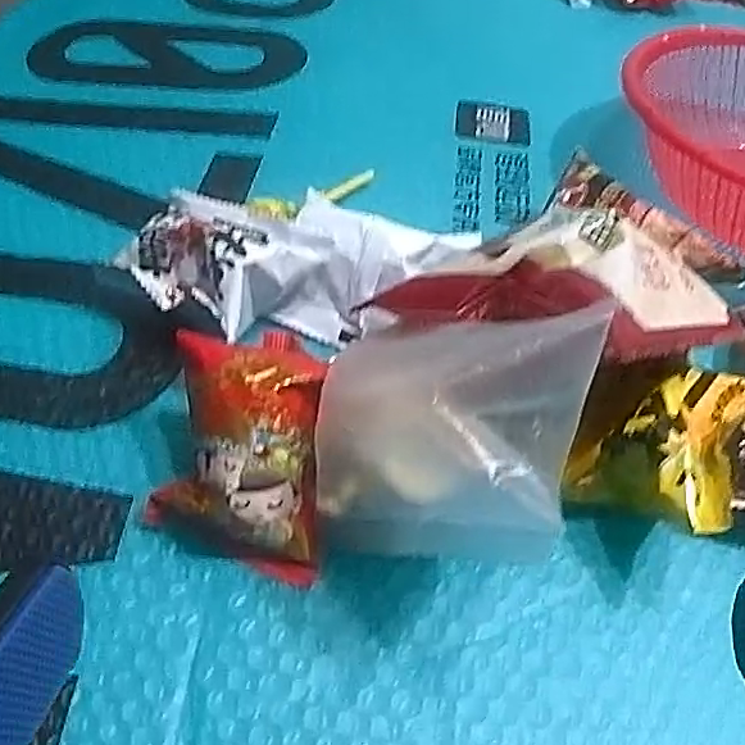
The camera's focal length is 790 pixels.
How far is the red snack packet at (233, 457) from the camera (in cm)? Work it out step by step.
Real size ≈ 5.7 cm
Edges: (230, 546), (239, 345)
Size in pixels = √((239 - 230)² + (546 - 345)²) = 201 px
Depth = focal length × real size / size in pixels = 790 × 5.7 / 201 = 22.4 cm
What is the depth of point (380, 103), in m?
0.399
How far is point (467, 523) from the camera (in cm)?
17.0
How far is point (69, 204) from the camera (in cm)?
32.3
